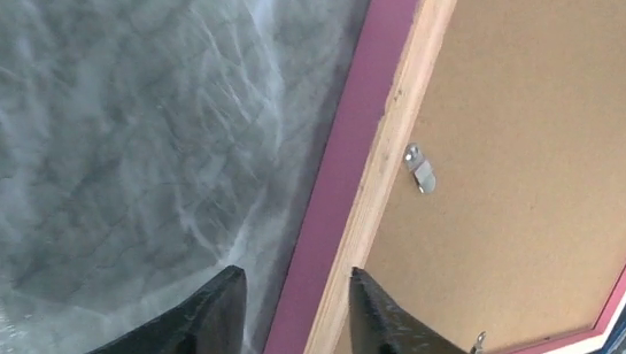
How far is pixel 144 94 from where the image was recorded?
0.125 metres

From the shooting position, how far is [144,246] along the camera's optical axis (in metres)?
0.139

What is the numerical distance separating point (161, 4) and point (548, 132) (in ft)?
0.609

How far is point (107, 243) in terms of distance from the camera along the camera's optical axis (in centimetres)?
13.2

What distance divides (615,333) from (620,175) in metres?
0.244

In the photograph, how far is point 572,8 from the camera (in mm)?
211

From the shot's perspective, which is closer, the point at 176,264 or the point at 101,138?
the point at 101,138

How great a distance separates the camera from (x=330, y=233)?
0.530 feet

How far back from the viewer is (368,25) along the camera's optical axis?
15.7 cm

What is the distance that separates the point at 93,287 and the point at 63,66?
59 mm

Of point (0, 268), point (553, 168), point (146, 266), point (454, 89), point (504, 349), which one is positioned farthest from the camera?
point (504, 349)

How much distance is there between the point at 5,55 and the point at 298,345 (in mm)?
120

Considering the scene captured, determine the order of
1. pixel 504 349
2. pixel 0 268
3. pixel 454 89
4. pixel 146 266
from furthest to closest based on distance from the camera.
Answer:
1. pixel 504 349
2. pixel 454 89
3. pixel 146 266
4. pixel 0 268

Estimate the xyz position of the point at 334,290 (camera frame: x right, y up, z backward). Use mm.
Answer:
(7, -38, -163)

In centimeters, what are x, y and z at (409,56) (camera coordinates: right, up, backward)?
(2.8, 3.4, -14.6)

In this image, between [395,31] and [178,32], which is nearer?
[178,32]

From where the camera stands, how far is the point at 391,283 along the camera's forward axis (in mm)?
201

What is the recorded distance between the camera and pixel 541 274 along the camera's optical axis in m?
0.286

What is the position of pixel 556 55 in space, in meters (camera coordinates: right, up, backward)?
(0.104, 0.052, -0.215)

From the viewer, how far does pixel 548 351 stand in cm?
32.2

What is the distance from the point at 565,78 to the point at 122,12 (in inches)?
7.55

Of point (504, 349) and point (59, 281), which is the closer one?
point (59, 281)

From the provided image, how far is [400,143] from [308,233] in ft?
0.143
